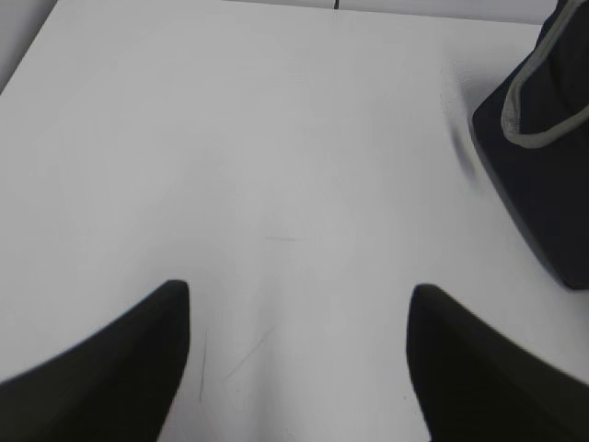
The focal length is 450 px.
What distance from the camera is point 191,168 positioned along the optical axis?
44.5 cm

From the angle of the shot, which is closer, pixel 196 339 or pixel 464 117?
pixel 196 339

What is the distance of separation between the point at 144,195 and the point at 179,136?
0.081 meters

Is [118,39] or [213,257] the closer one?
[213,257]

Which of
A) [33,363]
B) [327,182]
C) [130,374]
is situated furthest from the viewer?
[327,182]

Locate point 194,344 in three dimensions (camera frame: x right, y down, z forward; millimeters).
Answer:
(-75, 104, 340)

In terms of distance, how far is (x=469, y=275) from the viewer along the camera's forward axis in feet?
1.273

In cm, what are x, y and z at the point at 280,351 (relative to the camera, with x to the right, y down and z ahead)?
(-1.1, 10.9, 34.1)

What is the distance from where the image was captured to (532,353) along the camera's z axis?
0.348m

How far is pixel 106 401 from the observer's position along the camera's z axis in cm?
7.0

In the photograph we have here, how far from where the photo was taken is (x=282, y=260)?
1.276 ft

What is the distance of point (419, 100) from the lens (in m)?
0.522

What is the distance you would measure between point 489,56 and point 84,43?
0.509m

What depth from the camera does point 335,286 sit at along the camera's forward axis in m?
0.377

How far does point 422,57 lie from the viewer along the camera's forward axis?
581 millimetres

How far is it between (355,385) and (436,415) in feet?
0.799

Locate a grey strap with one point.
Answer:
(513, 112)
